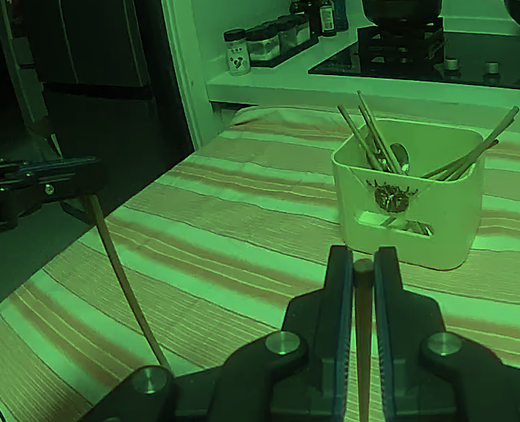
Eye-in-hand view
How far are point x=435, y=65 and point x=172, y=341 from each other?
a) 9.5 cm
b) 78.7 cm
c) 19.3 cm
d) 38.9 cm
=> b
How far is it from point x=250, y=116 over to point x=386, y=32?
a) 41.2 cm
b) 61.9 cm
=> a
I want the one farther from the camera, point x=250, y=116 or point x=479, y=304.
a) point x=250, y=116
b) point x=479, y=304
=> a
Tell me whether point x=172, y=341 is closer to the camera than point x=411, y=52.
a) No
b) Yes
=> b
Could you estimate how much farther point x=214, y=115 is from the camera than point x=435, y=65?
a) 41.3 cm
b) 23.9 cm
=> b
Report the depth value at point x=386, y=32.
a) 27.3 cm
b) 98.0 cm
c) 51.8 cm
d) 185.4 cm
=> b
